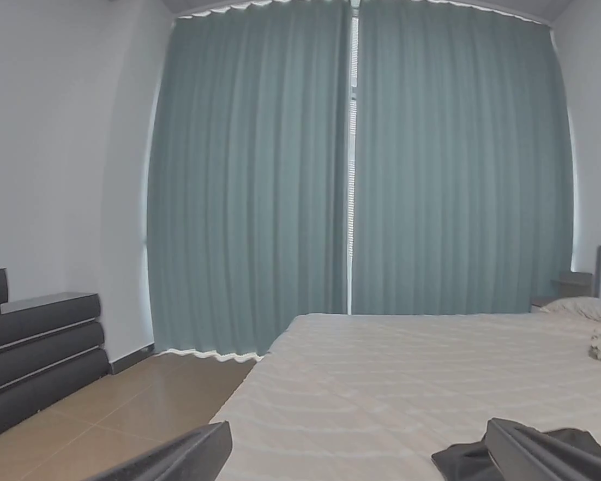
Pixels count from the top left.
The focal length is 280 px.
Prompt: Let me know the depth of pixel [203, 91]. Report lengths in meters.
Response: approx. 2.162 meters

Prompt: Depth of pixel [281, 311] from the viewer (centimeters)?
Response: approx. 199.1 centimeters

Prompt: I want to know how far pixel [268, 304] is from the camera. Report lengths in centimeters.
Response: approx. 200.9 centimeters

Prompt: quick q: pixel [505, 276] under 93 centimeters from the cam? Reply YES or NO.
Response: NO

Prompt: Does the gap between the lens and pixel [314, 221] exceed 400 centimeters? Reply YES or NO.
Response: NO

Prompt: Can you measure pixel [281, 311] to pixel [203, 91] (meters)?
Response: approx. 1.807 meters

